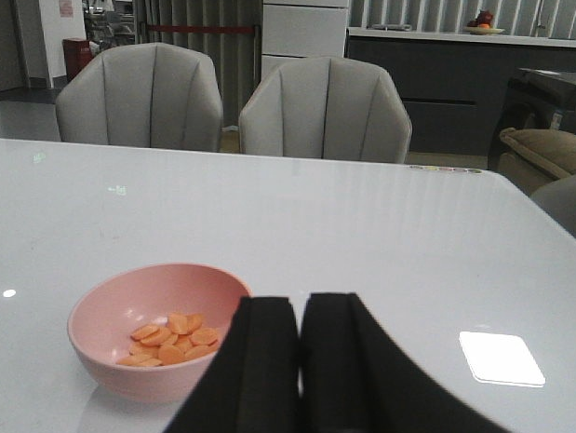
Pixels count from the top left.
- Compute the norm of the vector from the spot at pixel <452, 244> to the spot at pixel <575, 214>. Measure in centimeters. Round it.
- 23 cm
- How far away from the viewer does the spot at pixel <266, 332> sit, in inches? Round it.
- 4 in
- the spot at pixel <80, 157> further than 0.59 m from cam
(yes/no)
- Yes
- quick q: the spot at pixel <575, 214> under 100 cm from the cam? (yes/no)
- Yes
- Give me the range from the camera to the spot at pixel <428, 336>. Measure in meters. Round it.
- 0.41 m
